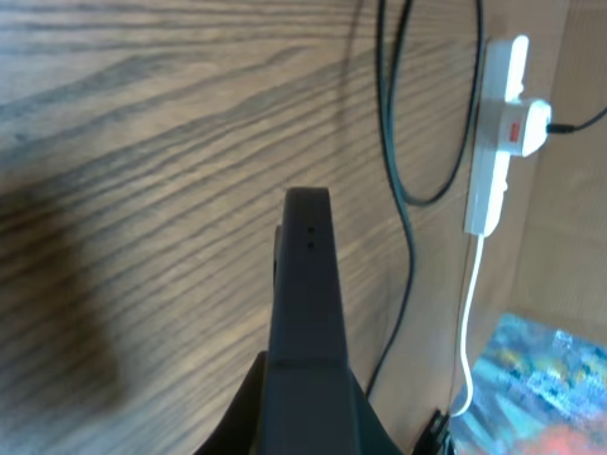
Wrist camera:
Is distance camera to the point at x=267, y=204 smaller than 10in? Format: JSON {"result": true}
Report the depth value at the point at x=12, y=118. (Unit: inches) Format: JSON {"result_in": 4.3}
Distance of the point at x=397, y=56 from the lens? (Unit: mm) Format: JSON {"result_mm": 252}
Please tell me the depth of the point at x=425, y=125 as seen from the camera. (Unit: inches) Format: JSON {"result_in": 12.6}
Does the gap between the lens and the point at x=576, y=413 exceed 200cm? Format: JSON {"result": false}
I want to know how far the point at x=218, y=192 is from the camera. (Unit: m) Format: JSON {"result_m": 0.170}
